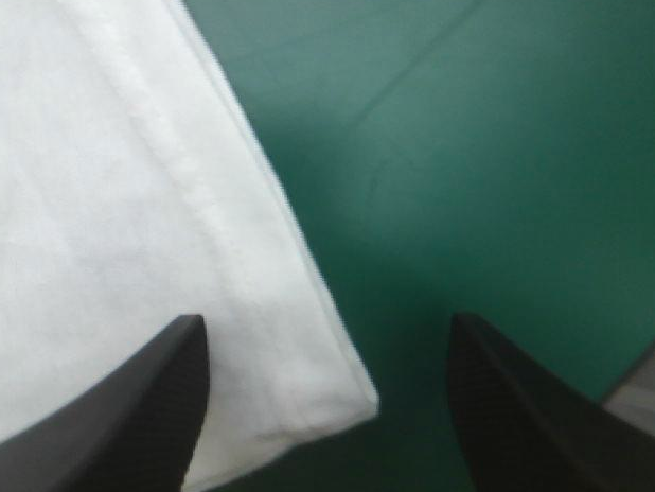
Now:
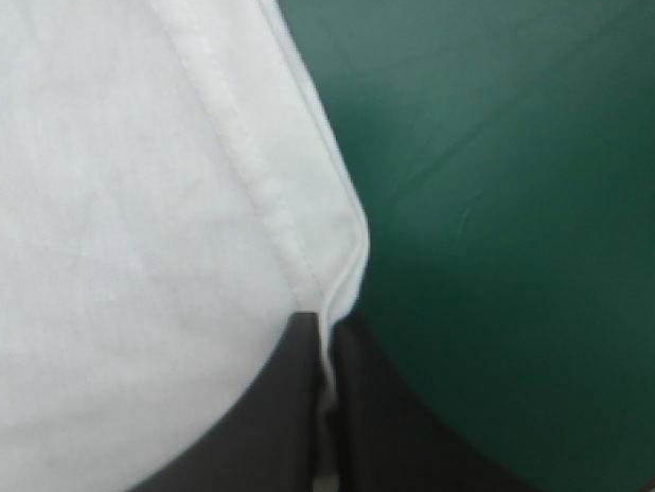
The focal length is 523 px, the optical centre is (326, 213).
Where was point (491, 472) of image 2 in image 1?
on the gripper
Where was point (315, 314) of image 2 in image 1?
moved
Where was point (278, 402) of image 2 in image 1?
on the gripper
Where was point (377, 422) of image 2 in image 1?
on the gripper
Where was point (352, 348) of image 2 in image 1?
on the gripper
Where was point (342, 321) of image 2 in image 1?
on the gripper
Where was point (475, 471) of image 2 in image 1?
on the gripper
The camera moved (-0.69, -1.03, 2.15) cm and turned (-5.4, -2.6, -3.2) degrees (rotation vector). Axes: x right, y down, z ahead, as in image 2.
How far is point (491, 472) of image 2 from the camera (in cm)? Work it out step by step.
Match in image 1: it moves with the camera, so can't triangulate
Depth by eye ≈ 6.2 cm
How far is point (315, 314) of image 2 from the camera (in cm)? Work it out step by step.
Match in image 1: it moved, so can't triangulate
Depth by eye ≈ 11.4 cm
